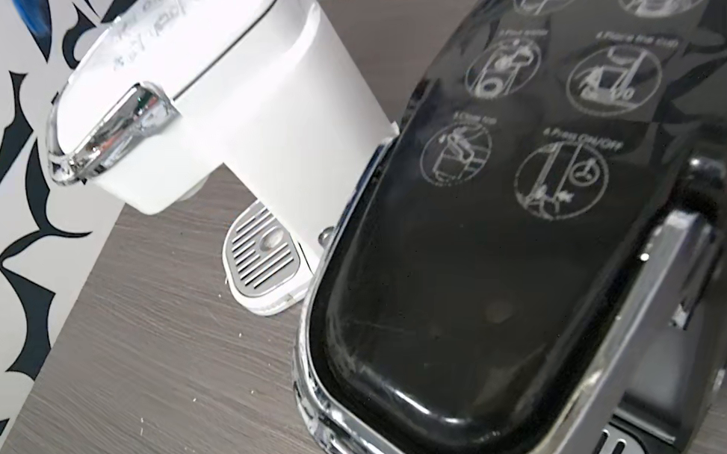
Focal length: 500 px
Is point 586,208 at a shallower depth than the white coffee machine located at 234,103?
yes
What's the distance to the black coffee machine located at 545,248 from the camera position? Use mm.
137mm or so.
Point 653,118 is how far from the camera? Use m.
Estimated at 0.141m.
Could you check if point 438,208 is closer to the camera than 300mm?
yes
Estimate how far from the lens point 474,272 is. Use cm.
The depth is 14.2cm.
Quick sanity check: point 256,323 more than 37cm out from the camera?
yes
